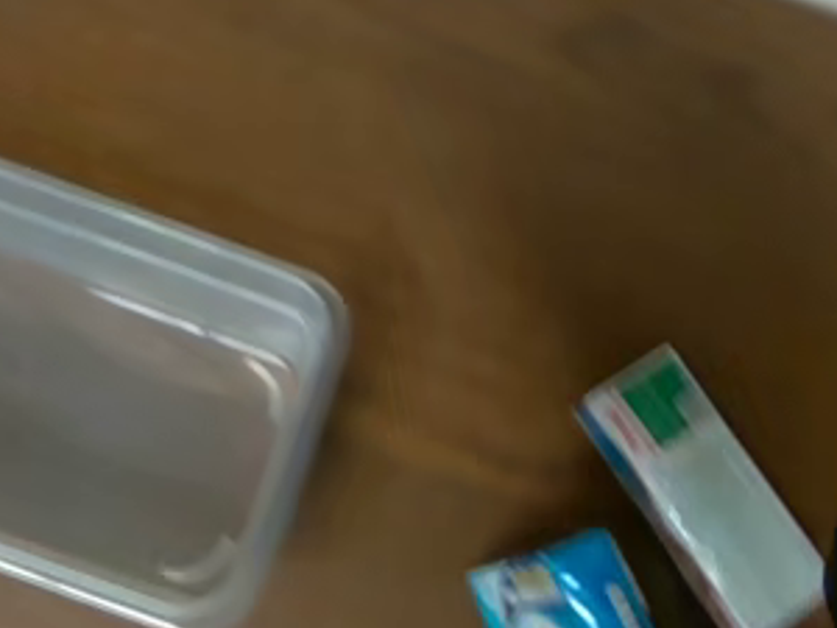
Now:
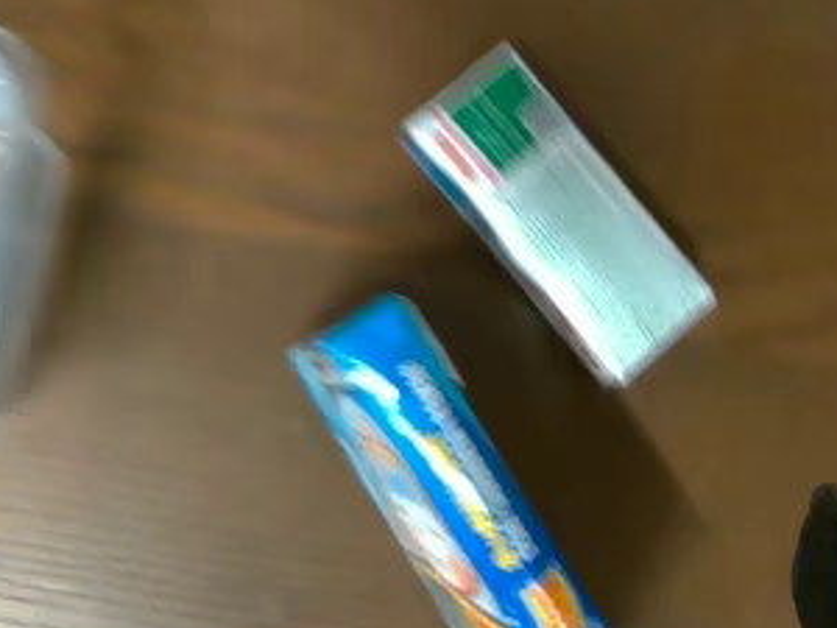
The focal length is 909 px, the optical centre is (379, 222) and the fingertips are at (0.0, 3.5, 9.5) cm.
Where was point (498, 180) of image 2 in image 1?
[657, 454]
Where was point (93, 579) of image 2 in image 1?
out of view
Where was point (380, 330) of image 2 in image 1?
[590, 554]
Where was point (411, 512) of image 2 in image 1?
out of view
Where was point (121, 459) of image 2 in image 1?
out of view
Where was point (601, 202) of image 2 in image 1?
[741, 486]
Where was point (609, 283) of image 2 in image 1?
[745, 556]
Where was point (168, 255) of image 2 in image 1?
[378, 479]
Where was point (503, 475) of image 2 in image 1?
out of view
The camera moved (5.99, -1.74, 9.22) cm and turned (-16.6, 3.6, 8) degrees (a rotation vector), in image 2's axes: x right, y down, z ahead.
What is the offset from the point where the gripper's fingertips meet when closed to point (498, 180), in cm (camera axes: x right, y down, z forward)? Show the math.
In image 1: (657, 454)
Lens distortion: small
Corrected for the turn = (657, 454) rotated by (16.6, -3.6, -8) degrees = (600, 150)
Disparity in x = 600 - 498 = 102 px
Pixels from centre = 600 - 379 = 221 px
Depth = (focal length * move right - pixels from centre * move ahead) / disparity = (909 * 5.99 - 221 * 9.22) / 102 = (5444.91 - 2037.62) / 102 = 3407.29 / 102 = 33.4 cm
Right of the camera = (x - centre x) * depth / focal length = (498 - 379) * 33.4 / 909 = 4.4 cm
Down from the camera = (y - centre y) * depth / focal length = (180 - 222) * 33.4 / 909 = -1.5 cm
Offset = (right, down, depth) - fingertips = (4.4, -1.5, 33.4) - (0.0, 3.5, 9.5) = (4.4, -5.0, 23.9) cm
Between the fingers? no
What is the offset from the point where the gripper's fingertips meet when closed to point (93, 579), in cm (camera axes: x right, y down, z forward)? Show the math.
In image 1: out of view, so can't triangulate
Depth by eye ≈ 31.9 cm
Right of the camera = (x - centre x) * depth / focal length = (93 - 379) * 31.9 / 909 = -10.0 cm
Down from the camera = (y - centre y) * depth / focal length = (579 - 222) * 31.9 / 909 = 12.5 cm
Offset = (right, down, depth) - fingertips = (-10.0, 12.5, 31.9) - (0.0, 3.5, 9.5) = (-10.0, 9.0, 22.4) cm
Between the fingers? no
